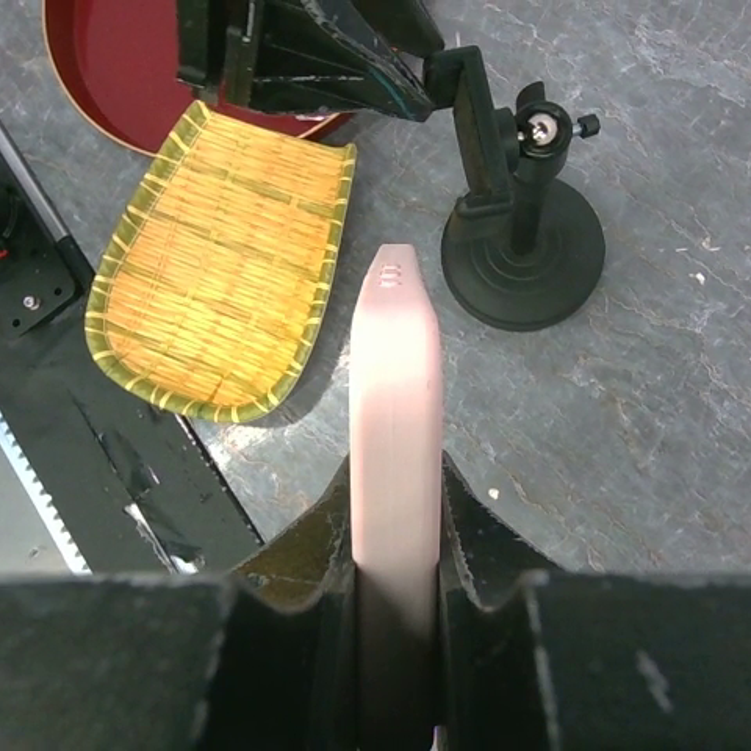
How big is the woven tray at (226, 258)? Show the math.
True span ≈ 20.7 cm
Edges: (176, 411), (257, 127)
Span in the image = sqrt((257 - 176)^2 + (411 - 127)^2) = 295 px
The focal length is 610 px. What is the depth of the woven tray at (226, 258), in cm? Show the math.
Depth = focal length * true span / span in the image = 610 * 20.7 / 295 = 42.8 cm
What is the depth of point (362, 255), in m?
0.448
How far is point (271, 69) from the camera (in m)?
0.235
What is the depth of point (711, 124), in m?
0.430
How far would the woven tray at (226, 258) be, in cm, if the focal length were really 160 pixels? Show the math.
Depth = focal length * true span / span in the image = 160 * 20.7 / 295 = 11.2 cm
